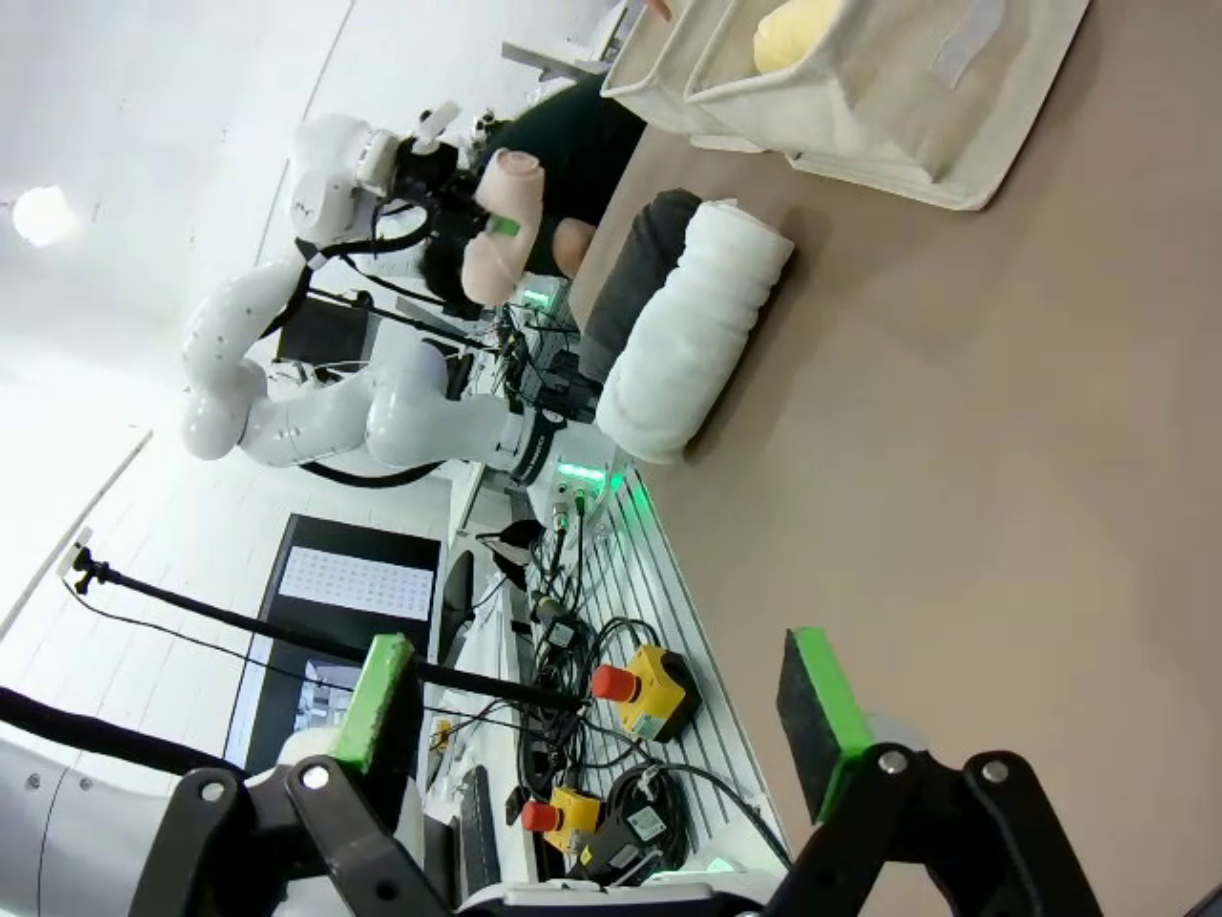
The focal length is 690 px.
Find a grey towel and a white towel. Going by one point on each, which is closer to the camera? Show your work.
Grey towel: at (631, 258), depth ≈ 68.0 cm
White towel: at (688, 323), depth ≈ 50.8 cm
Depths: 50.8 < 68.0
Answer: white towel
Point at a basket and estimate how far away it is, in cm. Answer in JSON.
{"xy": [898, 134], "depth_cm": 30.4}
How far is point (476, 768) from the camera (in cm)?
118.9
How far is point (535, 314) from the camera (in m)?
2.230
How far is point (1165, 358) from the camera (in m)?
0.208
